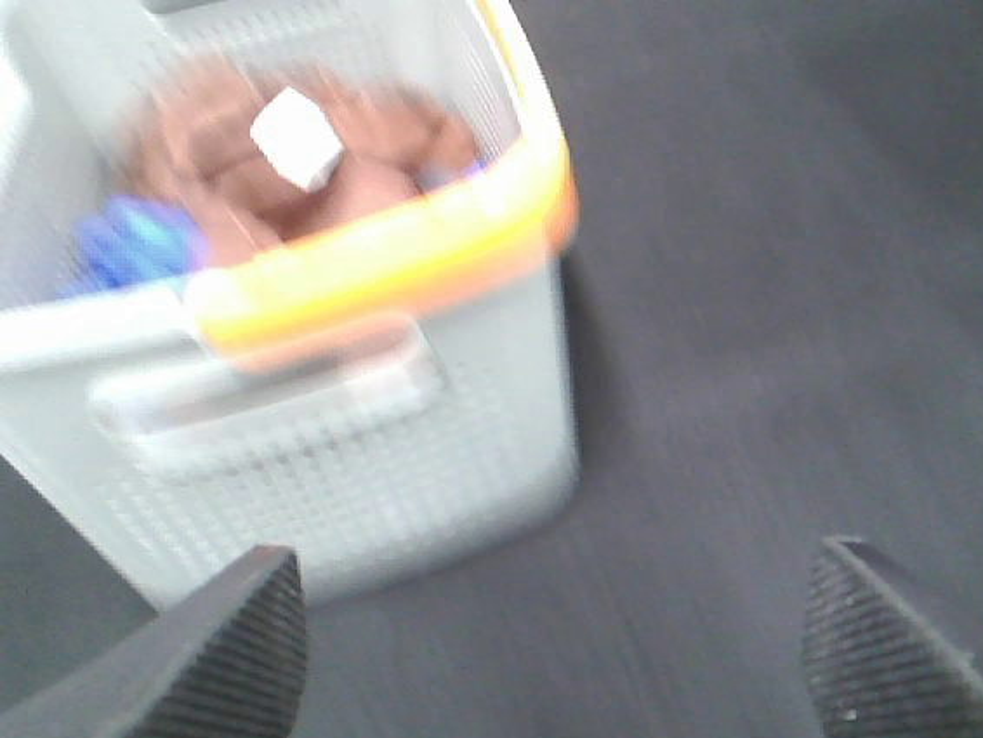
**Along the gripper frame's vertical axis, how far is the small white tag from where the gripper points, in millimeters? Number only. Use signs: + is up.**
30

**gripper to the towel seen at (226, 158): go left or go right?**
left

**How far forward along the approach axis does the small white tag sit relative to the gripper's fingertips, in millimeters? Number only.**
370

**In the direction the gripper is pointing, how far off is the towel, in millimeters? Number only.**
385

**Right or left: which way to slide the gripper toward the small white tag?**
left

